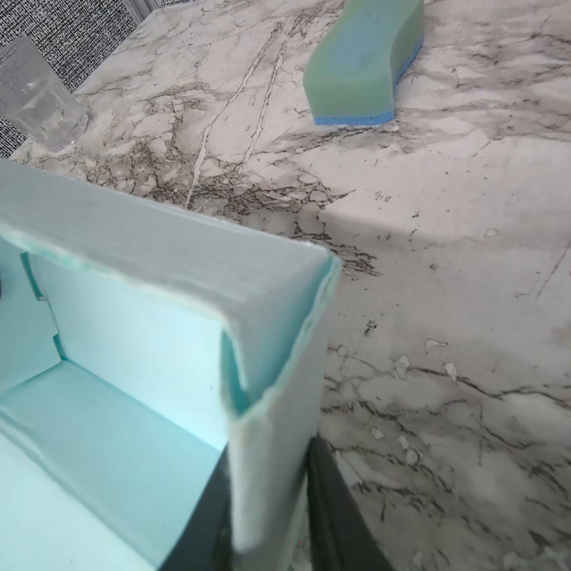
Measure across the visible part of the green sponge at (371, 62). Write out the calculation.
Actual size ≈ 7.1 cm
Opposite edges: (308, 62), (410, 62)
Apparent size = 410 - 308 = 102 px
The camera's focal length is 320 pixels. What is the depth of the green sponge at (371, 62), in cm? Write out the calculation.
Depth = focal length * actual size / apparent size = 320 * 7.1 / 102 = 22.3 cm
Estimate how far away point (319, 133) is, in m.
0.235
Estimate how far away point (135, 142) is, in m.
0.335
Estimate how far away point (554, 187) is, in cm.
15.3
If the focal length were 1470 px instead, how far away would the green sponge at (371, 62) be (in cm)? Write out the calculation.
Depth = focal length * actual size / apparent size = 1470 * 7.1 / 102 = 102.3 cm
